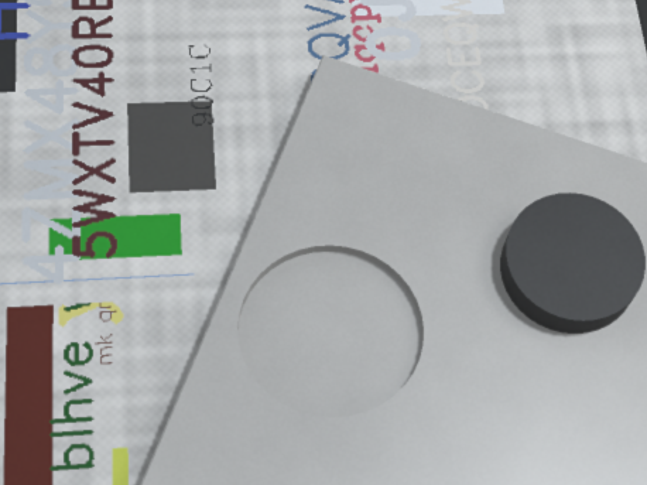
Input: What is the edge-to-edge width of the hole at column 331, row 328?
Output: 2 inches.
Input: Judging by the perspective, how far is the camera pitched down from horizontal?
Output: 63°.
